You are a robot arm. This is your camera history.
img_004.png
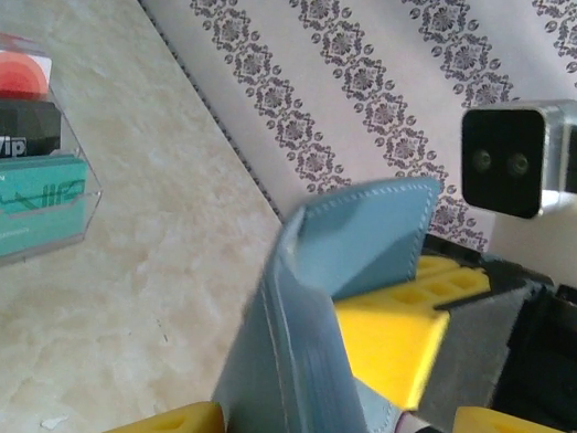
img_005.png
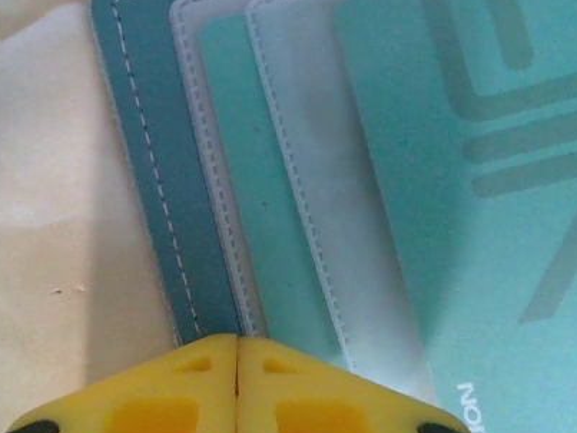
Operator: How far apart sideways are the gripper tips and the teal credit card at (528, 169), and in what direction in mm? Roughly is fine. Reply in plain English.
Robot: The left/right gap between the gripper fingers and the teal credit card at (528, 169) measures 43mm to the right.
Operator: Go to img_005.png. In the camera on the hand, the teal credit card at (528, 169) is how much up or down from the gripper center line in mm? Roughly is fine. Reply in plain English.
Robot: Viewed through the wrist-mounted camera, the teal credit card at (528, 169) is displaced vertically from the gripper's boresight by 34mm up.
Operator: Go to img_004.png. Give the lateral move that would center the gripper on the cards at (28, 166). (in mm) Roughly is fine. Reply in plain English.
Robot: The lateral move that lines the hand up with the cards at (28, 166) is 194mm to the left.
